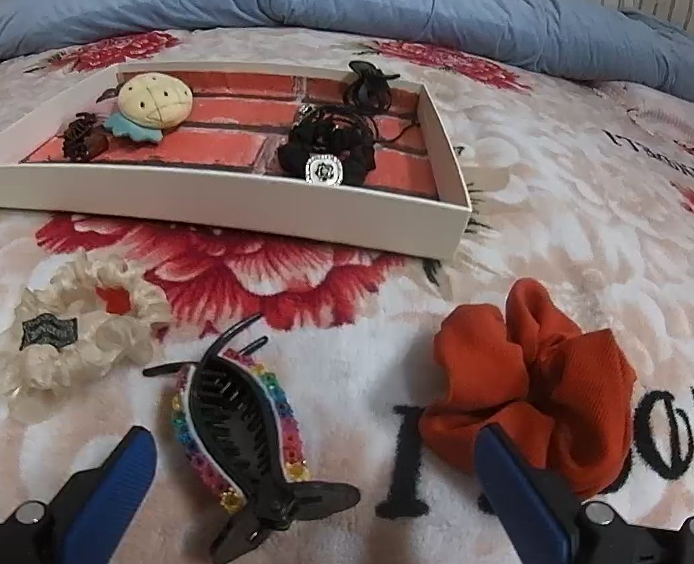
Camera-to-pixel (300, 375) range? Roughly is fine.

158 mm.

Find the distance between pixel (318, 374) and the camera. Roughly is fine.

160 mm.

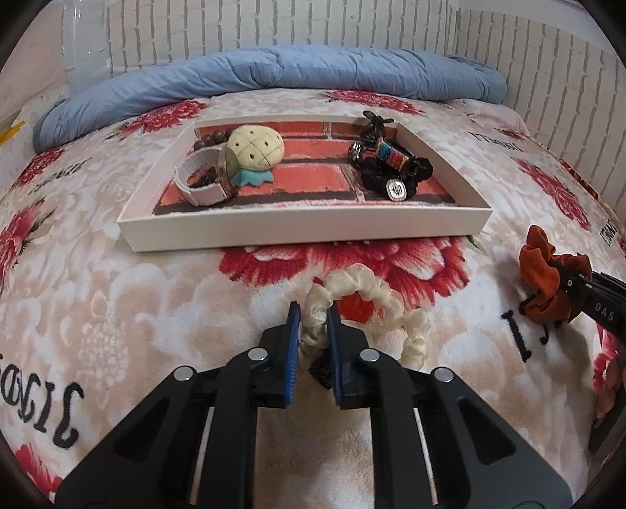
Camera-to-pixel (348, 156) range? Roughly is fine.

294 mm.

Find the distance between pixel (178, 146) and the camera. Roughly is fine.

252 mm.

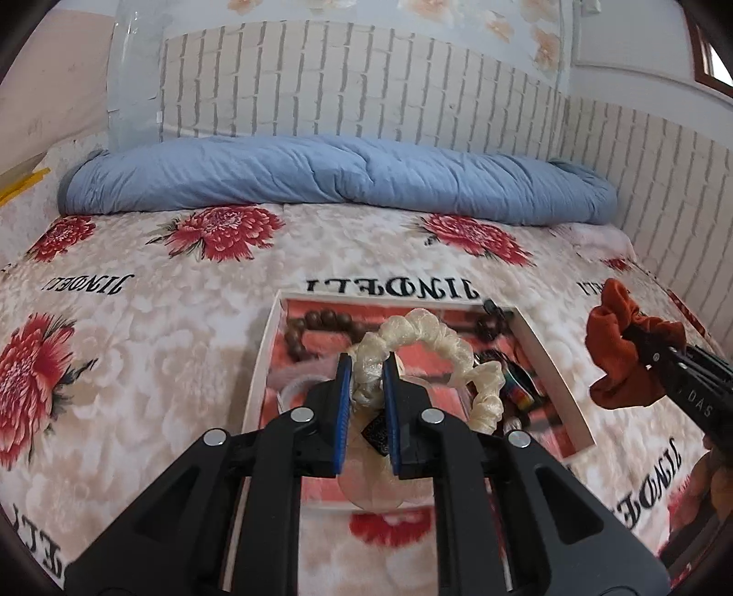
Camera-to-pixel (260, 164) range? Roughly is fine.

612 mm.

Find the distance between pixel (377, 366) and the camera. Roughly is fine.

119 mm.

